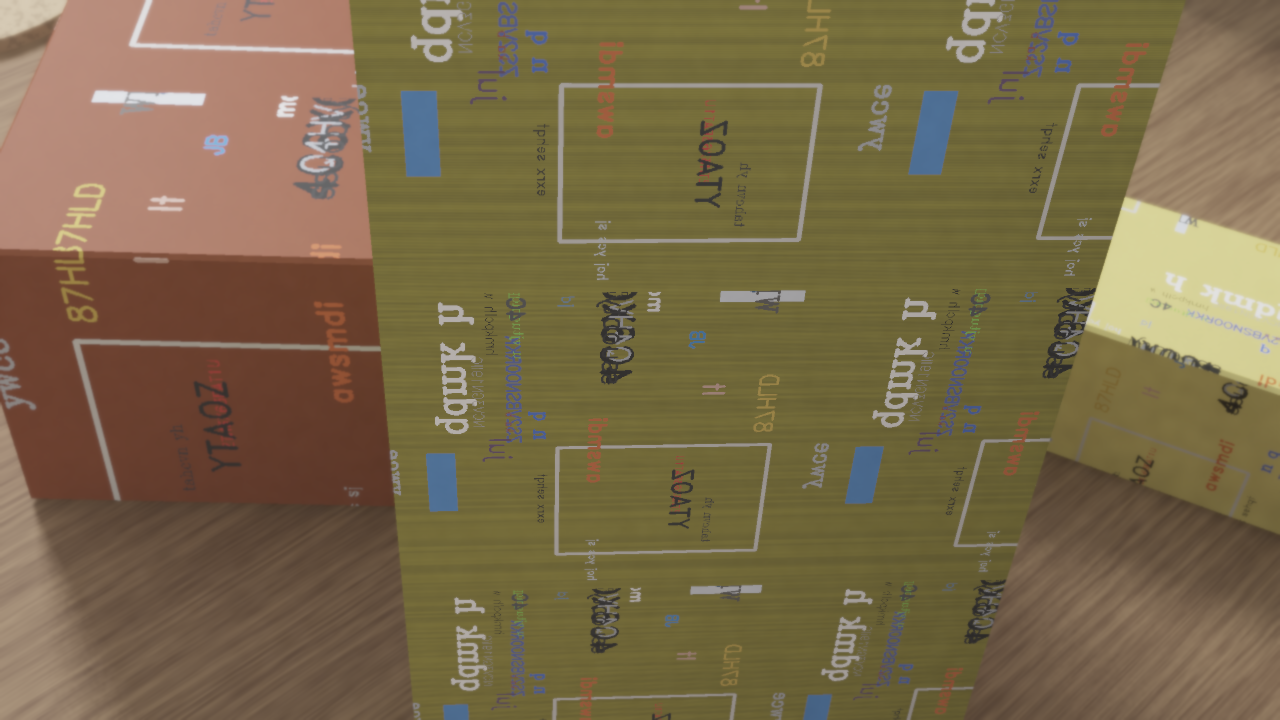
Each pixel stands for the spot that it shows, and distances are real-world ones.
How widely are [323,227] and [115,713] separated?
0.303 feet

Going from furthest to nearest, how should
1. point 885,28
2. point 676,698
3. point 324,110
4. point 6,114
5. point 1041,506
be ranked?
point 6,114 → point 1041,506 → point 324,110 → point 676,698 → point 885,28

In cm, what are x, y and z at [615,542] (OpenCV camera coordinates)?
(-0.3, 2.4, 22.2)

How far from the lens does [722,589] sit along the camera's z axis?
23.1 centimetres

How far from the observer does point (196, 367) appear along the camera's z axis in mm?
299

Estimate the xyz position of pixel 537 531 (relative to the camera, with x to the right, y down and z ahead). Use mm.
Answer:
(-14, 23, 220)

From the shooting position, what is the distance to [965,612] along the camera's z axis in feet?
0.78

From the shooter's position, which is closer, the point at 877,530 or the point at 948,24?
the point at 948,24

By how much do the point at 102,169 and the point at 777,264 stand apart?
0.16 meters

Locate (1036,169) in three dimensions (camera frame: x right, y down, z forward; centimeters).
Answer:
(4.4, -2.1, 18.3)

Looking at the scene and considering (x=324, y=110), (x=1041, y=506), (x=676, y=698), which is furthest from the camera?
(x=1041, y=506)

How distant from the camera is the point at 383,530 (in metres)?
0.32

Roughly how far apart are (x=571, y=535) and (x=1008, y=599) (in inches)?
4.96

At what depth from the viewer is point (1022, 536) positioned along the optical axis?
0.33 meters

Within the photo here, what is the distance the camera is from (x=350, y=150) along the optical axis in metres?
0.30

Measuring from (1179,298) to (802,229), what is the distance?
0.17 metres

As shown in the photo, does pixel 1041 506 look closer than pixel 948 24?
No

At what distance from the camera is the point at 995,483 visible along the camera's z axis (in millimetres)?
219

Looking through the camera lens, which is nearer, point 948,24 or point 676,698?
point 948,24

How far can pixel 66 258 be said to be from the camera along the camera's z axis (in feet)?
0.92

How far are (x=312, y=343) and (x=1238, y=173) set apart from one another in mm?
246

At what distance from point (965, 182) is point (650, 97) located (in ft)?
0.12

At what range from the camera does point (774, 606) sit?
23.4cm
